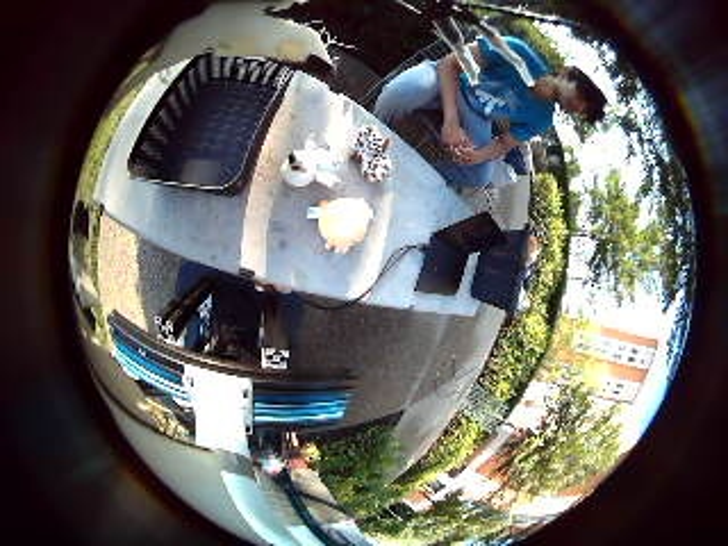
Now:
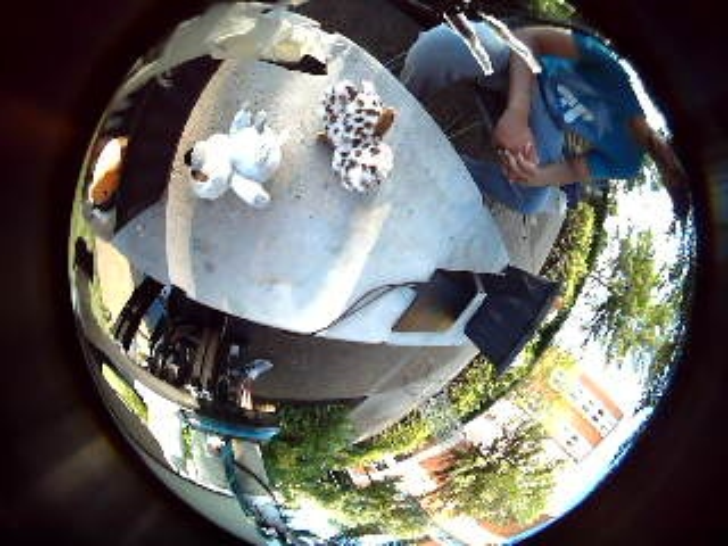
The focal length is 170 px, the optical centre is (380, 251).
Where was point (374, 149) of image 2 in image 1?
[384, 156]
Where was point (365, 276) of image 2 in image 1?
[388, 243]
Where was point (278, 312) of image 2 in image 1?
[332, 280]
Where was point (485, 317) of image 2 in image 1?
[485, 277]
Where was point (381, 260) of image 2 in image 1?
[396, 230]
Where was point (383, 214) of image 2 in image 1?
[391, 200]
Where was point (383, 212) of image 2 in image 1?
[391, 198]
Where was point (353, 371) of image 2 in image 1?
[385, 382]
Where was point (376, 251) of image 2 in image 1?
[392, 224]
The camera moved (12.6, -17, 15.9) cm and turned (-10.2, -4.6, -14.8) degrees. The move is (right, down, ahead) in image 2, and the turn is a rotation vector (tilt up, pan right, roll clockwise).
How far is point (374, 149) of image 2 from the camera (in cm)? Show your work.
Match in image 1: (384, 156)
Lens distortion: too large to triangulate
Estimated depth ≈ 21.2 cm
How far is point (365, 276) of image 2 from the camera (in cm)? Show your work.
Match in image 1: (388, 243)
Lens distortion: small
With the camera's turn undone = (388, 243) rotated by (10.2, 4.6, 14.8) degrees = (408, 216)
Shift in y = 216 − 276 = -60 px
Pixels from centre = 216 − 251 = -35 px
Depth = (focal length × move down − pixels from centre × move ahead) ÷ shift = (170 × (-17) − (-35) × 15.9) ÷ (-60) = (-2890 − (-556.5)) ÷ (-60) = -2333.5 ÷ (-60) = 38.9 cm
